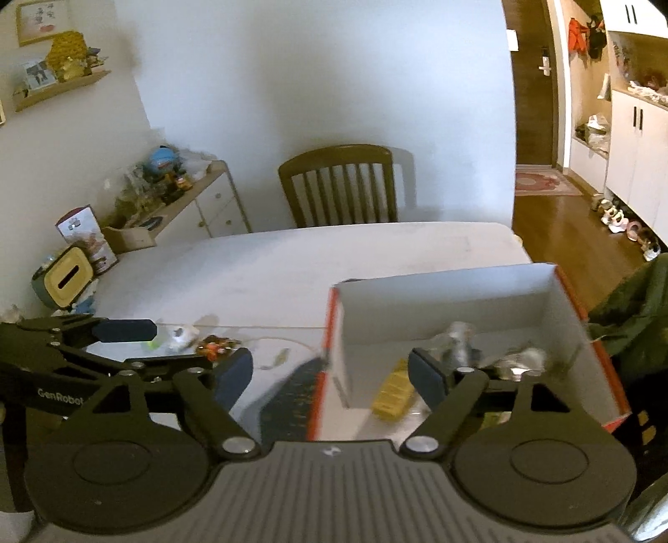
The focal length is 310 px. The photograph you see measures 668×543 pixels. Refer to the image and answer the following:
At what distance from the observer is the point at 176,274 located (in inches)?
27.33

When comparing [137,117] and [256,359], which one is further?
[137,117]

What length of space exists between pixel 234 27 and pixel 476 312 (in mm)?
1329

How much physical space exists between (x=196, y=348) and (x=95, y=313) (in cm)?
45.0

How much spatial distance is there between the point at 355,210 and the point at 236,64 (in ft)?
2.688

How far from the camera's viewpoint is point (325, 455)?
0.175 ft

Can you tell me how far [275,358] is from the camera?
437 mm

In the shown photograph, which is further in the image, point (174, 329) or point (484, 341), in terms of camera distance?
point (174, 329)

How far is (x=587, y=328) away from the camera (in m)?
0.236

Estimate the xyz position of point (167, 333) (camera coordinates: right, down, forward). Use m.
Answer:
(-0.312, 0.103, 0.531)

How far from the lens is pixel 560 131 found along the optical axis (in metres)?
2.082

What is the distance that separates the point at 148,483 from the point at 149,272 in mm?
844

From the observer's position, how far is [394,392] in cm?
31.9

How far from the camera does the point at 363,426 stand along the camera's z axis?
1.070 feet

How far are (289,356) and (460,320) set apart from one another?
240 millimetres

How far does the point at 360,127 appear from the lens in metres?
1.152

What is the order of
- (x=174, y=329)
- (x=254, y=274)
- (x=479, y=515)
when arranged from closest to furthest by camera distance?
1. (x=479, y=515)
2. (x=174, y=329)
3. (x=254, y=274)

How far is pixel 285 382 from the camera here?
0.400 meters

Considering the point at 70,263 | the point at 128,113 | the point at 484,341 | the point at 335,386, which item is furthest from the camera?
the point at 128,113

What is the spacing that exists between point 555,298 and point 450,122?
40.12 inches

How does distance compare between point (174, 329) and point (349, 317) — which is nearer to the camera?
point (349, 317)

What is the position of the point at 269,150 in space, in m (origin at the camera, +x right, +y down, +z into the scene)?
(-0.270, -0.563, 1.273)

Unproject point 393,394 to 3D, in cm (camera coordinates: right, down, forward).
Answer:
(6.8, 12.5, 31.8)
